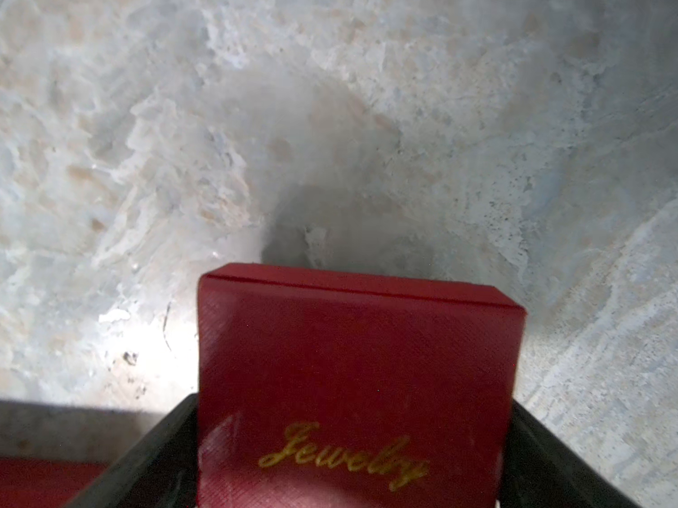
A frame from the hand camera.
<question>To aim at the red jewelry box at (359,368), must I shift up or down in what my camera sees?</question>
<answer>Head up to aim at the red jewelry box.</answer>
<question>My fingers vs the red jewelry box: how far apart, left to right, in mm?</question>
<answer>Maybe 4 millimeters to the right.</answer>
